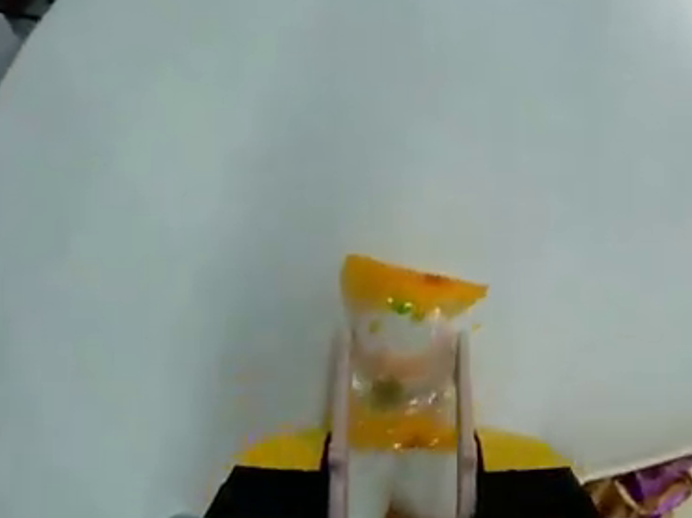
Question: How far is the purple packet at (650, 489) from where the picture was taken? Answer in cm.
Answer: Its depth is about 11.1 cm.

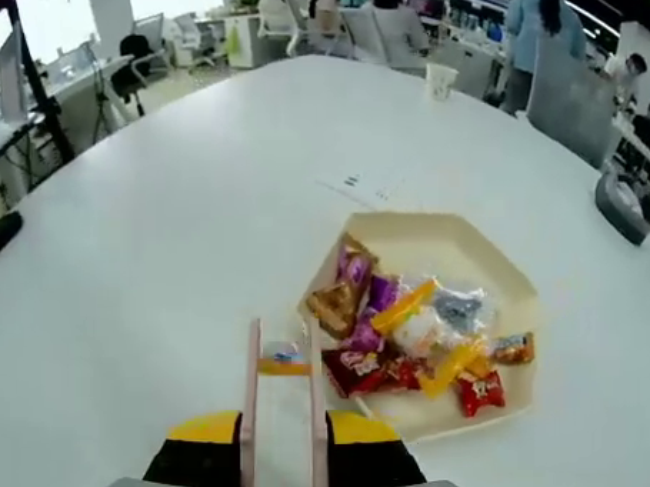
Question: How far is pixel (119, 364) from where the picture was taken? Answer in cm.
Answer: Its depth is about 19.1 cm.

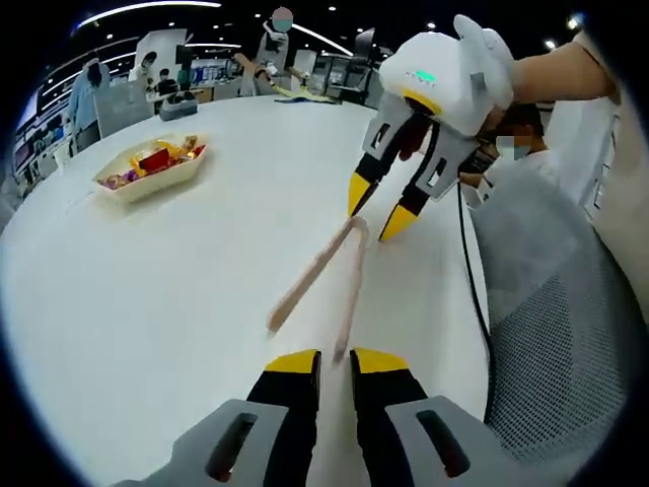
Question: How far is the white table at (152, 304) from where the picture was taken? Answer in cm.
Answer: Its depth is about 11.3 cm.

